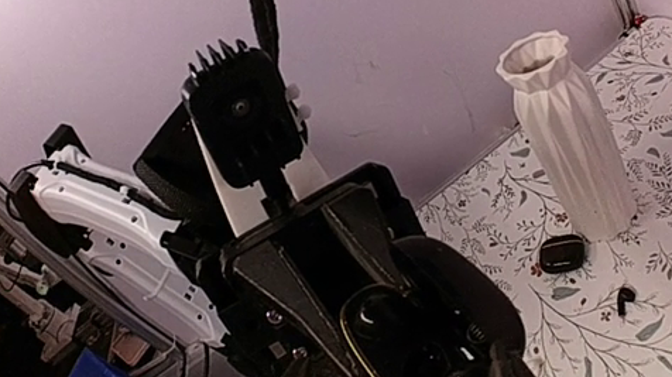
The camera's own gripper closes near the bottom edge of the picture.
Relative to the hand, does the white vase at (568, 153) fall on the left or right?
I'm going with right.
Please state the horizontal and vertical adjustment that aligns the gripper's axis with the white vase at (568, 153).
You'd move 0.157 m to the right and 0.115 m down.
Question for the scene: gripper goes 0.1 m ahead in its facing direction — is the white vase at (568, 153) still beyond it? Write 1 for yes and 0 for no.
1
